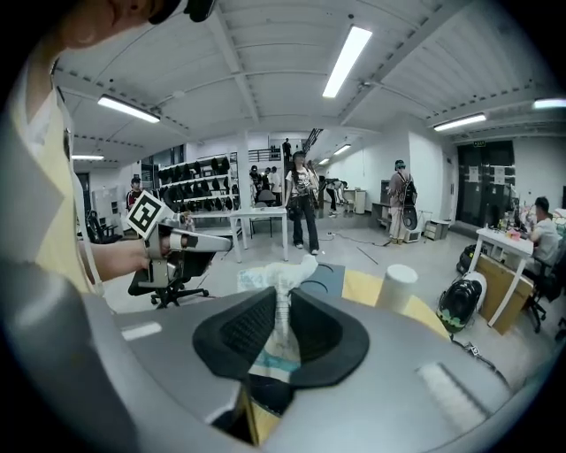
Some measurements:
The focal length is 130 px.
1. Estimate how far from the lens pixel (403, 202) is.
2.01 m
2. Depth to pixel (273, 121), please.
2.78 m
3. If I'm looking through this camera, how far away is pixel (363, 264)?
1.77 m
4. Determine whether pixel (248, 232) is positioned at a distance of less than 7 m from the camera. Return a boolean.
true
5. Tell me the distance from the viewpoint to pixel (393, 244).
2.21 m
